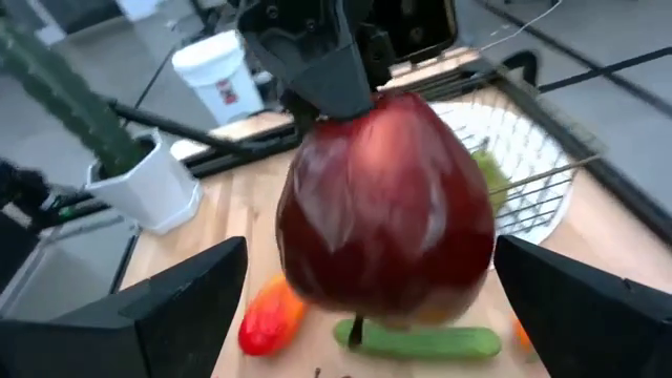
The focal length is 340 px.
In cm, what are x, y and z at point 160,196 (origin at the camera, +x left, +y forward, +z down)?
(29.4, 56.1, 0.9)

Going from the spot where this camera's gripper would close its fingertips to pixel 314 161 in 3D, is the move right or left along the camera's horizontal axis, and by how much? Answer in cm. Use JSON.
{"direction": "left", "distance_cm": 1.8}

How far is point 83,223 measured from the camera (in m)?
2.216

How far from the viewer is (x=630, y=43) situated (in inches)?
79.07

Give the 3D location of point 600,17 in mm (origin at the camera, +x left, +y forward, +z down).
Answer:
(-1801, 2299, -1191)

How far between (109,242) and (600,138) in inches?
105.56

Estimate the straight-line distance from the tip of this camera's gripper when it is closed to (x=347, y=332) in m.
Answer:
0.281

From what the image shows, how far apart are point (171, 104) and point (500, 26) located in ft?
9.308

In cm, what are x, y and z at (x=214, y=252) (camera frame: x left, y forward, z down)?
(3.3, 9.1, 1.7)

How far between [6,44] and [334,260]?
1.835 ft

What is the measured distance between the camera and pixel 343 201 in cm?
10.5

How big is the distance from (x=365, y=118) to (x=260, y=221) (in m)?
0.475

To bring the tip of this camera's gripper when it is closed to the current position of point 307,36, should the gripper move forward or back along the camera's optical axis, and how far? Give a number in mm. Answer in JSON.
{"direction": "forward", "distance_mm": 35}

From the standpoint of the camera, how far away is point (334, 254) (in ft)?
0.343

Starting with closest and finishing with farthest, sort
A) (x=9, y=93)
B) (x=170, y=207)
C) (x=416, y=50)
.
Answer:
(x=416, y=50) < (x=170, y=207) < (x=9, y=93)

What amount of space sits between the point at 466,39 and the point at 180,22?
2098 millimetres

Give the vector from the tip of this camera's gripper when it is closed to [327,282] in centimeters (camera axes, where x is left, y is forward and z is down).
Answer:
(1.4, -0.3, 1.0)

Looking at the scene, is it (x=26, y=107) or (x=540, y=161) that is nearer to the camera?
(x=540, y=161)

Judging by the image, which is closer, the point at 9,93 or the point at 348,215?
the point at 348,215

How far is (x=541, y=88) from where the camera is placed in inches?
76.50

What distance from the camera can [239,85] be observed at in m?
2.309

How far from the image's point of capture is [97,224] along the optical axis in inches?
85.08

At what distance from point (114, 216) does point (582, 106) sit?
2.804 m

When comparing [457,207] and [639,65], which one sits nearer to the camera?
[457,207]

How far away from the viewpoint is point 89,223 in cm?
219.3

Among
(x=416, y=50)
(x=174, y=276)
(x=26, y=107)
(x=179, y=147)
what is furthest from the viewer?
(x=26, y=107)

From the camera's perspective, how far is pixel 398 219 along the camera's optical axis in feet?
0.327
